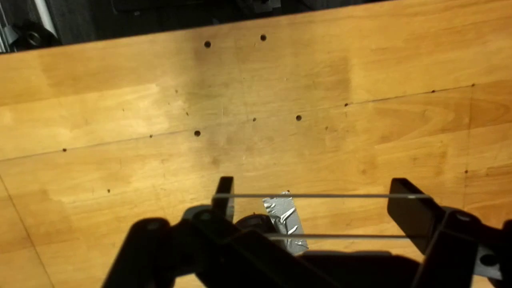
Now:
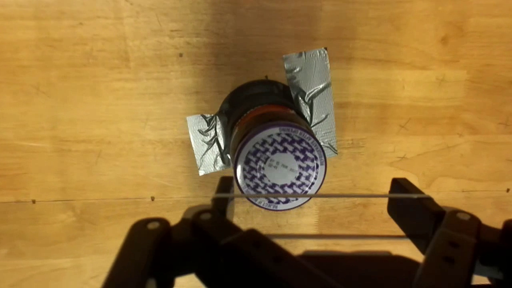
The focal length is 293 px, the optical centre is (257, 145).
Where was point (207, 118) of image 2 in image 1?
hidden
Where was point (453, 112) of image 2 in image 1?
[380, 210]
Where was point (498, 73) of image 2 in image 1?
hidden
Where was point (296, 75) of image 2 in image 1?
[272, 208]
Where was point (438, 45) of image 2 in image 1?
[360, 175]
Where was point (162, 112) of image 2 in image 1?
hidden
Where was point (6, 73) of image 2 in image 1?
[95, 240]
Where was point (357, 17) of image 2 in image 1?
[304, 170]
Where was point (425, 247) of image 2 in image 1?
on the gripper
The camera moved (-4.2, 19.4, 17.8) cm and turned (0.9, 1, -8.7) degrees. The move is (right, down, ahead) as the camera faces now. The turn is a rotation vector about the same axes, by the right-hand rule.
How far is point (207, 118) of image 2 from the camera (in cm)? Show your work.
In image 1: hidden, so can't triangulate
Estimated depth ≈ 32.5 cm
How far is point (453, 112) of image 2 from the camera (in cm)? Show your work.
In image 1: (380, 210)
Lens distortion: small
Corrected for the turn = (380, 210) rotated by (-0.9, -1, 8.7) degrees = (363, 232)
Disparity in y = 232 - 112 = 120 px
Pixels from centre = 232 - 145 = 87 px
Depth = (focal length × move down - pixels from centre × move ahead) / disparity = (293 × 19.4 - 87 × 17.8) / 120 = (5684.2 - 1548.6) / 120 = 4135.6 / 120 = 34.5 cm
